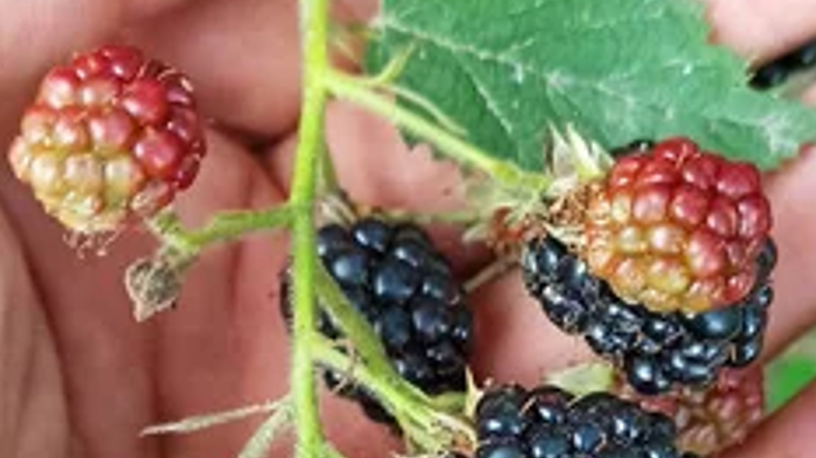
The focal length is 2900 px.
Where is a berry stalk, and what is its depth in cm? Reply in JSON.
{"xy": [316, 152], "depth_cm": 26.1}
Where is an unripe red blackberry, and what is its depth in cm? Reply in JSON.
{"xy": [110, 141], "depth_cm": 24.1}
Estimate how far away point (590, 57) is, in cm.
27.4
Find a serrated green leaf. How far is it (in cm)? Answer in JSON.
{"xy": [569, 50], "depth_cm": 27.4}
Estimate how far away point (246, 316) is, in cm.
30.7
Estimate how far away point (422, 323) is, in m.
0.264
